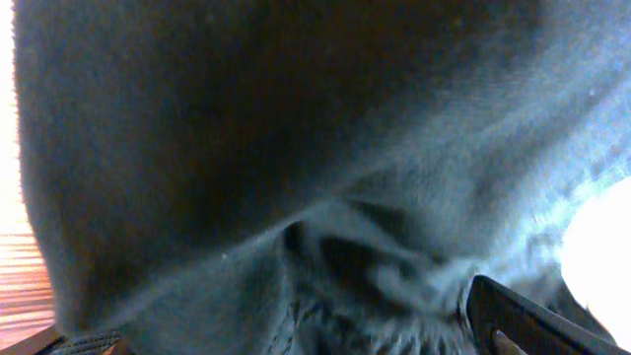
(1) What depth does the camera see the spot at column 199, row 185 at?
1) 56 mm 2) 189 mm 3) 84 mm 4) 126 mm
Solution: 3
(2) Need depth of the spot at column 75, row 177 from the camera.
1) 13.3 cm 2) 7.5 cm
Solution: 2
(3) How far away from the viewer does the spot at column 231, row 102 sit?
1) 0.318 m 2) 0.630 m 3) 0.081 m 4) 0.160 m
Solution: 3
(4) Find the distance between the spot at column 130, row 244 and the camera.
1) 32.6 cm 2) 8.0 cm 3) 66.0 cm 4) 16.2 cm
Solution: 2
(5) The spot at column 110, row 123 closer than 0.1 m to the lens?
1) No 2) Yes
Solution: 2
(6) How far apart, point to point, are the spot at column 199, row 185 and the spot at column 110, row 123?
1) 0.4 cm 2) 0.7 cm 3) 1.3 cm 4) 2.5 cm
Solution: 4
